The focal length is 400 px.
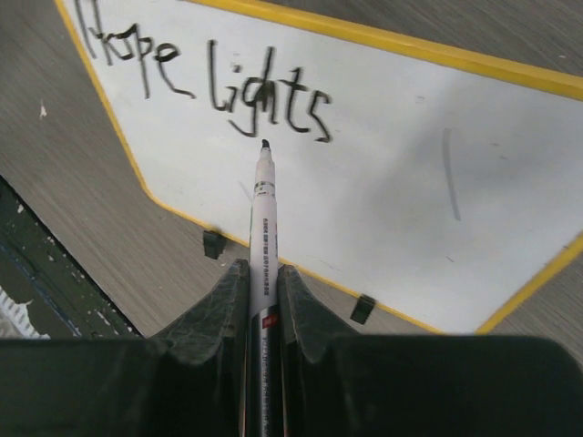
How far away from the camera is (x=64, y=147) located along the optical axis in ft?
1.380

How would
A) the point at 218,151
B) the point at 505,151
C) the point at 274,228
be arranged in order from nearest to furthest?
1. the point at 274,228
2. the point at 505,151
3. the point at 218,151

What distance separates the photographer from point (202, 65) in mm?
206

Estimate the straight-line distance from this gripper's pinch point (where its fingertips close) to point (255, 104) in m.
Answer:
0.103

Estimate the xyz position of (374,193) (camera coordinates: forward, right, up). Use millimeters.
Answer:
(232, 48, 14)

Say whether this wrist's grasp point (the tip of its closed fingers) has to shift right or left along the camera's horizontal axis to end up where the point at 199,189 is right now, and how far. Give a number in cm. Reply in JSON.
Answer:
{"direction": "left", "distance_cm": 6.4}

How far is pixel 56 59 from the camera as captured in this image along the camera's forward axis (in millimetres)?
413

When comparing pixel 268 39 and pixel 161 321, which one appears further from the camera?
pixel 161 321

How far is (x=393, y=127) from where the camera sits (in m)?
0.190

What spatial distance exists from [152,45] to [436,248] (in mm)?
202

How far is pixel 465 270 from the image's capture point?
0.248 metres

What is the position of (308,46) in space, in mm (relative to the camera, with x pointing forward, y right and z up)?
(174, 7, 75)

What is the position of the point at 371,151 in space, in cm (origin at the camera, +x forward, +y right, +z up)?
(20.8, 4.1, 3.5)

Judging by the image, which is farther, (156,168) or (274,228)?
(156,168)

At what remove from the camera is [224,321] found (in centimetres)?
8.8

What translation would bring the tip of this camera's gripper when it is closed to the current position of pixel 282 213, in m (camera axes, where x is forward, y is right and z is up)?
(0.140, 0.004, 0.024)

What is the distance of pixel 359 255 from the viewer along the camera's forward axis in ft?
0.949

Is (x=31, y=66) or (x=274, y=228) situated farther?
(x=31, y=66)

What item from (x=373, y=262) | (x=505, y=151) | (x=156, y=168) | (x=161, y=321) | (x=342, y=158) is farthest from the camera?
(x=161, y=321)

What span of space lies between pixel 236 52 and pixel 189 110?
0.063 metres

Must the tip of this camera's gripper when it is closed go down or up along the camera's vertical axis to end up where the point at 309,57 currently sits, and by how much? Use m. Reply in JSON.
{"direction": "up", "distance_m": 0.092}

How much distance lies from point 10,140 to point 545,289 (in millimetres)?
559

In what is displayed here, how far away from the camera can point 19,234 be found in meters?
0.448

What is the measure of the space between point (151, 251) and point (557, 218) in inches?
13.64

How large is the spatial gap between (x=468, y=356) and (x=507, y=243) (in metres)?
0.208

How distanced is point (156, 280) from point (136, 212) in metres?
0.074

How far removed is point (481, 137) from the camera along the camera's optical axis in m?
0.174
